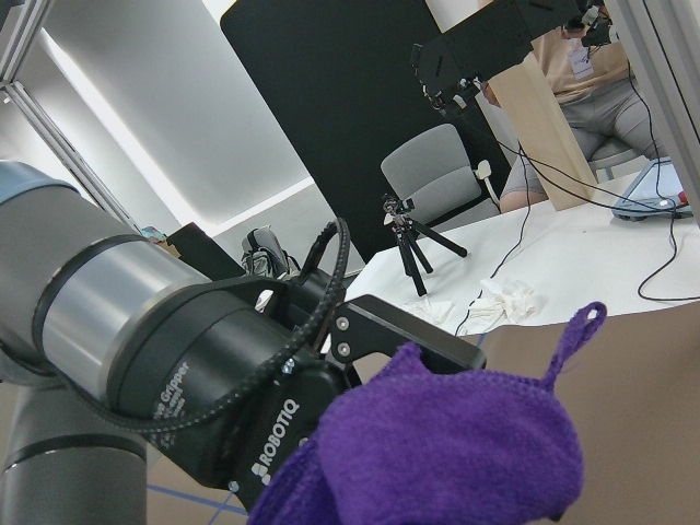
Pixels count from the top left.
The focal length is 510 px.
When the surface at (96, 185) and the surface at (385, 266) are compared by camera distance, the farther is the surface at (385, 266).
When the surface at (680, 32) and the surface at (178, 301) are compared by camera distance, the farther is the surface at (680, 32).
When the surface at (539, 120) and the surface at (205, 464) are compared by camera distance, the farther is the surface at (539, 120).
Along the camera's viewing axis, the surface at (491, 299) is 114.7 centimeters out.
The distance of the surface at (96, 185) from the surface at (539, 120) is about 109.2 centimeters.
